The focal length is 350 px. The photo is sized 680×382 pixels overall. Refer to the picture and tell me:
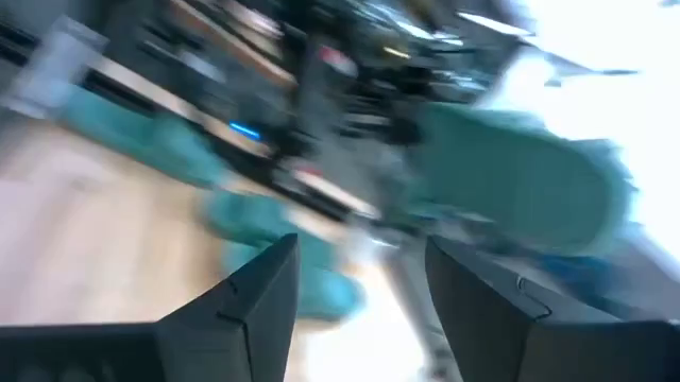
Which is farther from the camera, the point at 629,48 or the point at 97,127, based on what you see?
the point at 629,48

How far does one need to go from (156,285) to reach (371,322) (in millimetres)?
378

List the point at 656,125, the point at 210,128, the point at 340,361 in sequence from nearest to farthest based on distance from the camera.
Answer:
the point at 340,361 < the point at 210,128 < the point at 656,125

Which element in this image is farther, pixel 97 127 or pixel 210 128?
pixel 210 128

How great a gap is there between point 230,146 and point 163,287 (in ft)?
1.23

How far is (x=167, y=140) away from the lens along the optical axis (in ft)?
1.70

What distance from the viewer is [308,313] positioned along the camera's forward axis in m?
0.50

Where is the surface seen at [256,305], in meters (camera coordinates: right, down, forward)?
(-0.015, 0.021, 0.063)

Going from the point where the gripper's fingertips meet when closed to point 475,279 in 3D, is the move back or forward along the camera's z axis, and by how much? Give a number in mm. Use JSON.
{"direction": "back", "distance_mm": 32}

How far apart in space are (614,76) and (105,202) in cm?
366.5

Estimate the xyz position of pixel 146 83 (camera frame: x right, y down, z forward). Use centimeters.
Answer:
(-38.6, -21.0, 69.2)

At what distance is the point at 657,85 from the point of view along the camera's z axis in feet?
8.81

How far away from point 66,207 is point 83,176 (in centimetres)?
6.3

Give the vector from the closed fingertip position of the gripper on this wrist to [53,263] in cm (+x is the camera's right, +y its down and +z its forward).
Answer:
(-28.6, 5.5, 22.3)

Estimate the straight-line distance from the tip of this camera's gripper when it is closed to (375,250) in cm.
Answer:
64.2

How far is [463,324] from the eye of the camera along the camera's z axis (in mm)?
84

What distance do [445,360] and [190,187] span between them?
57.0cm

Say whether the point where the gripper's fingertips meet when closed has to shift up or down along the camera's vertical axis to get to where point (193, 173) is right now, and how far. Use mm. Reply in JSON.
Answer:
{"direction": "up", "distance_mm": 42}

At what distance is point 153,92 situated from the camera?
677 mm

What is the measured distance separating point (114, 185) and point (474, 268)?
0.50 m

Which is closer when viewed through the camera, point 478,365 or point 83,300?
point 478,365

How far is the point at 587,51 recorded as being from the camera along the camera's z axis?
293.6cm

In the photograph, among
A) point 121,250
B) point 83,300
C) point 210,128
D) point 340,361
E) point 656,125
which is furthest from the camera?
point 656,125

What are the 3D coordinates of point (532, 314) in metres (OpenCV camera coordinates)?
(0.035, 0.023, 0.061)

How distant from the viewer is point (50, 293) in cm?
31.2

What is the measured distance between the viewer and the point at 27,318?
0.940 ft

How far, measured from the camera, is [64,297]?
317mm
